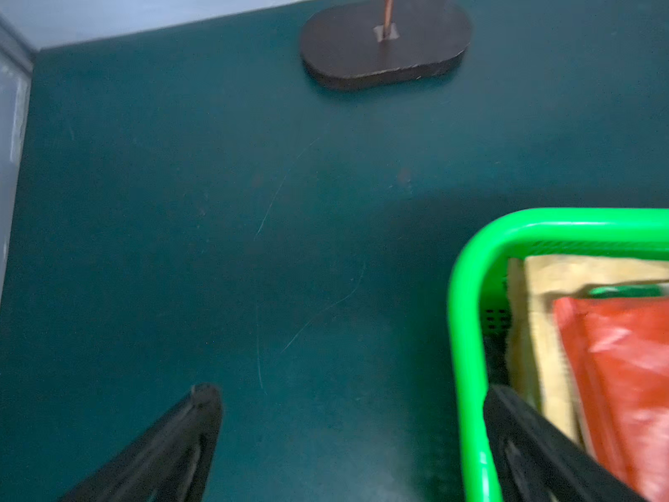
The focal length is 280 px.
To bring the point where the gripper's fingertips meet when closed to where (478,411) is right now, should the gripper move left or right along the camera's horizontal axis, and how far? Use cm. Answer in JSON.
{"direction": "right", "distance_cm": 6.9}

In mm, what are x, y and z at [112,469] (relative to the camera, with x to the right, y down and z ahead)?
(-50, 46, 69)

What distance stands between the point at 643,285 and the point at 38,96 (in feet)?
1.957

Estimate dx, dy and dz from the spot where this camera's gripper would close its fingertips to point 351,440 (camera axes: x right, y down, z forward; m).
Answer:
(0.007, 0.094, 0.133)

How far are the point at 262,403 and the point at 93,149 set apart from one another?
31.8cm

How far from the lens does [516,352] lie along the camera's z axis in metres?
0.167

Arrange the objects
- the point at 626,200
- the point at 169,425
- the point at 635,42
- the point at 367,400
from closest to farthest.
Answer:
the point at 169,425 < the point at 367,400 < the point at 626,200 < the point at 635,42

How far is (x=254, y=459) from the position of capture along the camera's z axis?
230 millimetres

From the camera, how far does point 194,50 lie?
0.366 meters

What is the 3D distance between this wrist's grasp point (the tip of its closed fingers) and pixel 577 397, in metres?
0.114

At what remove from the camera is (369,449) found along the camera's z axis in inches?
8.90

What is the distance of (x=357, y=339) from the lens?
25.1cm

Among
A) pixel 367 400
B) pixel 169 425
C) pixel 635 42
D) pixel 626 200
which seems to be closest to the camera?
pixel 169 425

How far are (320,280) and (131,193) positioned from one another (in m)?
0.218

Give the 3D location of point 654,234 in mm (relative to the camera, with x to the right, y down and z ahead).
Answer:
(210, -10, 169)

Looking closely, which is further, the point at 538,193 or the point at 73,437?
the point at 538,193

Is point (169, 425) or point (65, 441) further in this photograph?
point (65, 441)

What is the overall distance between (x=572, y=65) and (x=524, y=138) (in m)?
0.132

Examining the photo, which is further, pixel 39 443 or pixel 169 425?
pixel 39 443

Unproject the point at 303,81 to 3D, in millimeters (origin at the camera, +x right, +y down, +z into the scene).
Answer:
(-36, -193, 340)

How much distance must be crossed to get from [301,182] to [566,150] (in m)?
0.295

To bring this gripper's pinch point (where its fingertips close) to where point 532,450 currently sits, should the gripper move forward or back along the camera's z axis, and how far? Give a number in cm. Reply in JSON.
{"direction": "back", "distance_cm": 2.5}

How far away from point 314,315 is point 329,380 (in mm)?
53

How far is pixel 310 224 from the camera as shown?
0.937ft

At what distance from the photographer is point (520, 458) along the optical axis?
0.260 ft

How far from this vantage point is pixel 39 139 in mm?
337

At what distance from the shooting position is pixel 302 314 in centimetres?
26.1
